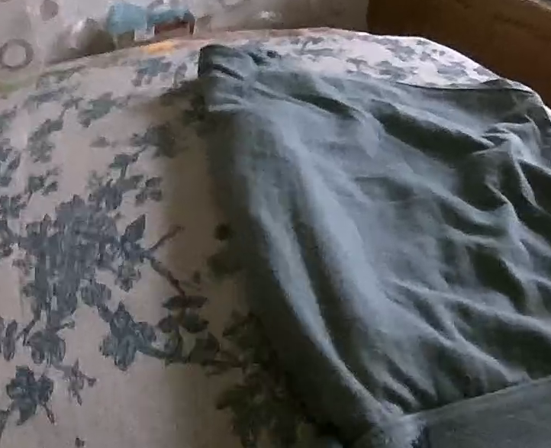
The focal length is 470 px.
The distance from the camera to the point at (21, 297) comes out to 6.7in.
The point at (401, 122) and the bed located at (13, 350) are 8.6in apart.
From where the picture was taken, the pants located at (440, 243) are about 7.0in away.
The direct distance between the point at (21, 297) and the pants located at (440, 243) works out to 6.6in.
Judging by eye, the bed located at (13, 350) is 5.9in from the camera.
The distance between the lens and the point at (81, 104) is 12.4in.
The estimated depth of the point at (189, 136) from the camera is 10.5in.
In camera coordinates, the point at (521, 246) has a depth of 7.0in.
